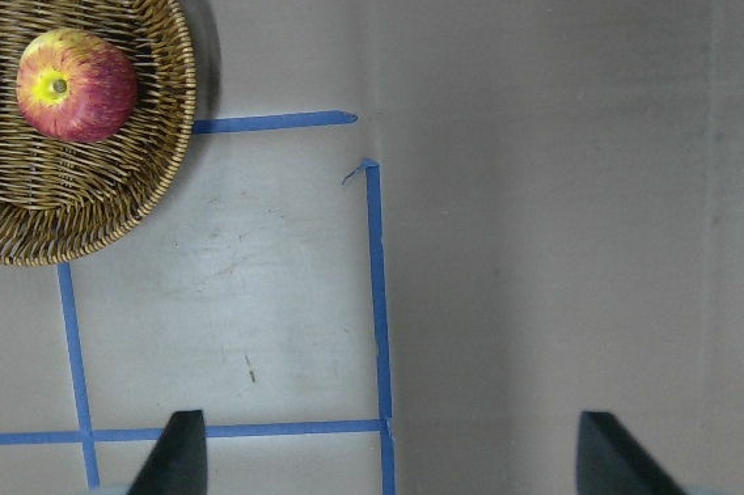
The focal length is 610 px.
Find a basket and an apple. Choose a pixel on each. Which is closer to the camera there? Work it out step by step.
Basket: pixel (20, 197), depth ≈ 44.2 cm
Apple: pixel (76, 79), depth ≈ 37.5 cm
Comparison: 37.5 < 44.2
Closer to the camera: apple
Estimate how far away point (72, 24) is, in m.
0.42
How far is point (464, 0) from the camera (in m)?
0.41
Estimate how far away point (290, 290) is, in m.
0.45
